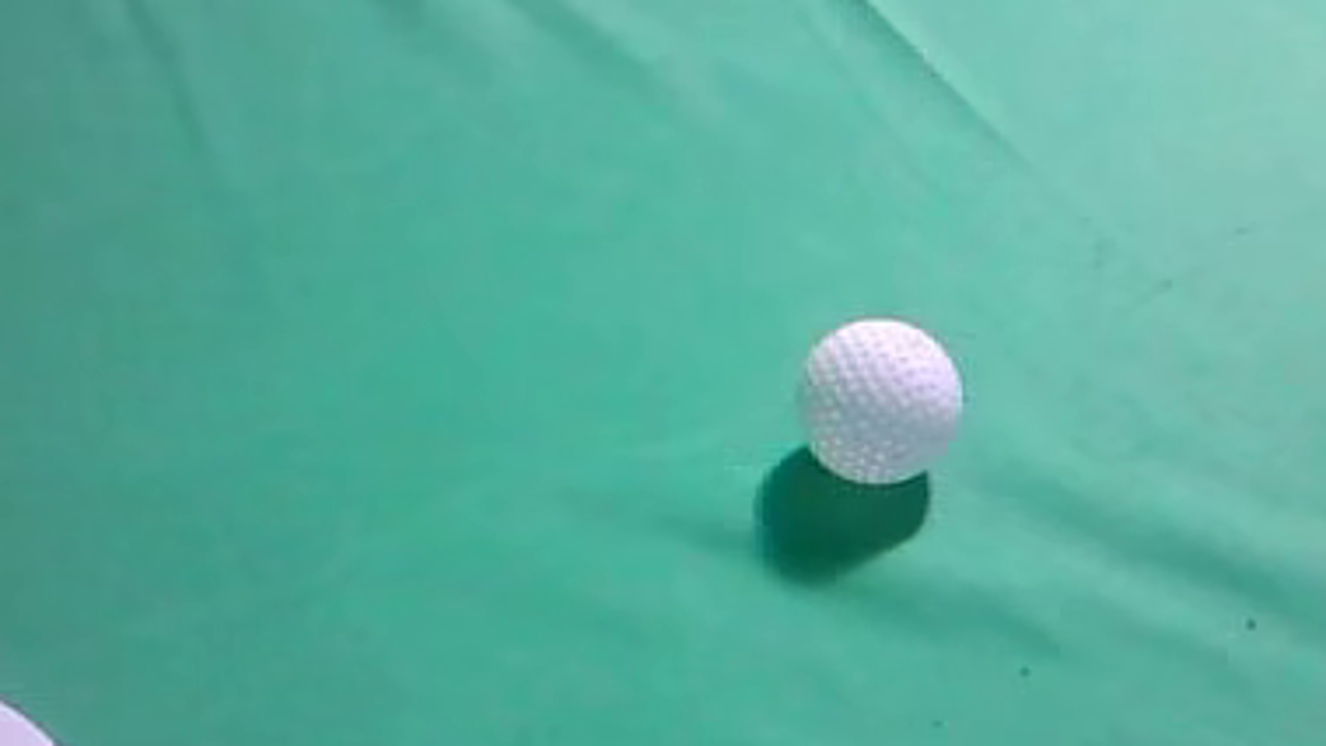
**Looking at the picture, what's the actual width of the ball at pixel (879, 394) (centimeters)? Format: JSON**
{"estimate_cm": 3.7}

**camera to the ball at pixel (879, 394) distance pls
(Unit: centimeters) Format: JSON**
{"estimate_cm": 40.2}

